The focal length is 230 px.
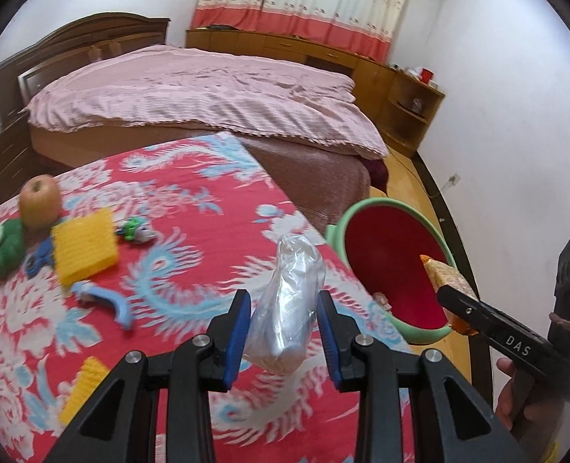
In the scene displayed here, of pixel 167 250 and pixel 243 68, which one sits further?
pixel 243 68

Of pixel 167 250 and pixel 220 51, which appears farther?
pixel 220 51

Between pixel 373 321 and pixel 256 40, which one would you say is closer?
pixel 373 321

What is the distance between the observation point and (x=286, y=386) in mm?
156

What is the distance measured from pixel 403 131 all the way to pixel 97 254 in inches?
107.39

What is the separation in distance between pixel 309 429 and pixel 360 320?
0.12m

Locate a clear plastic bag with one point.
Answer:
[288, 300]

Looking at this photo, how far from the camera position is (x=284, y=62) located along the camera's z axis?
1648mm

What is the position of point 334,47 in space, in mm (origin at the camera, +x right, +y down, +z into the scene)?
(603, -2263, 2169)

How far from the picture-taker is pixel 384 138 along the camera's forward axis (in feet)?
7.16

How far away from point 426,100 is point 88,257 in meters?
2.72

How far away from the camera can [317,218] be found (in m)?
0.75

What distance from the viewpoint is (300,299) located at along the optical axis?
0.353 feet

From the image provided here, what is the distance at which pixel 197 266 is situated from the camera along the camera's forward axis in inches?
8.43

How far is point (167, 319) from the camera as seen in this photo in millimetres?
172

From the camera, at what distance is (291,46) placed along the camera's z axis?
218.2cm

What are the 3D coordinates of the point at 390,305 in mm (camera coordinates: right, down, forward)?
(232, 164, 462)

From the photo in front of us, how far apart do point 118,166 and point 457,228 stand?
1.67 m
